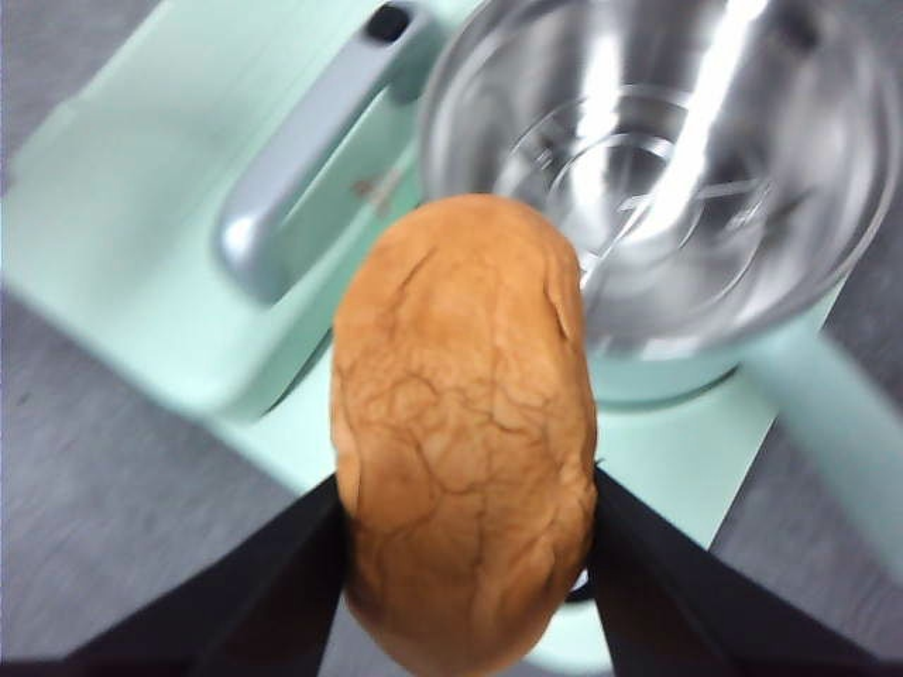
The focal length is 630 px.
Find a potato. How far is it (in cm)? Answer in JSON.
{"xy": [466, 408], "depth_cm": 10.4}
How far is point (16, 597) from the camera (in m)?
0.330
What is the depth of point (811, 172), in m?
0.228
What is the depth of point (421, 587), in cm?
10.1
